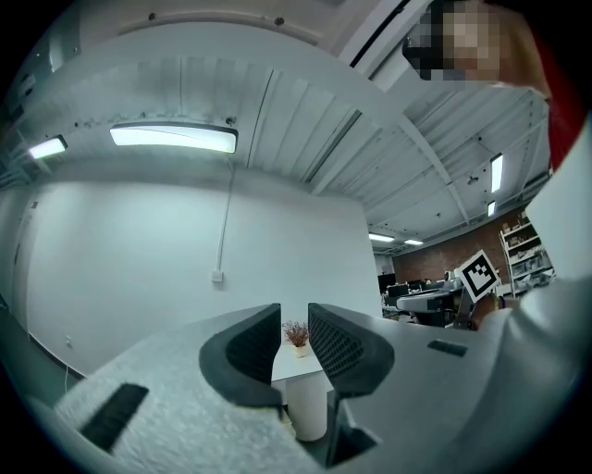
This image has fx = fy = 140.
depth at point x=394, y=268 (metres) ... 5.20
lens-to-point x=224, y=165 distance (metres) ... 1.46
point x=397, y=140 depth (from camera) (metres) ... 1.19
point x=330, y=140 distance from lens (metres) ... 1.28
